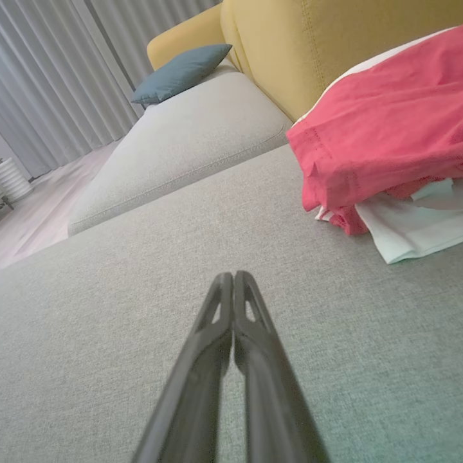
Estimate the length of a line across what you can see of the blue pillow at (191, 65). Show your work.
True size ≈ 53.0 cm
Opposite edges: (140, 103), (223, 43)
Size in pixels = √((223 − 140)² + (103 − 43)²) = 102 px
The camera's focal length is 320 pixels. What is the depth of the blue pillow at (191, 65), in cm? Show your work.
Depth = focal length × true size ÷ size in pixels = 320 × 53.0 ÷ 102 = 166.3 cm
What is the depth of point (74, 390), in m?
0.216
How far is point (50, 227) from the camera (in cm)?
191.9
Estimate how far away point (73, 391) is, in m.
0.216
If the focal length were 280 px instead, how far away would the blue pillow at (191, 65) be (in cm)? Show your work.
Depth = focal length × true size ÷ size in pixels = 280 × 53.0 ÷ 102 = 145.5 cm
